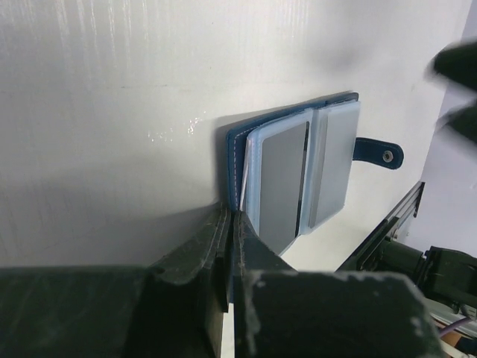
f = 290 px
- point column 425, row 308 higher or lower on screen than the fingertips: lower
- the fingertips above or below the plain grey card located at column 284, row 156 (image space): below
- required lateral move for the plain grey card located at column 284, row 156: right
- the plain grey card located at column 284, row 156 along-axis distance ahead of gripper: 3.4 centimeters
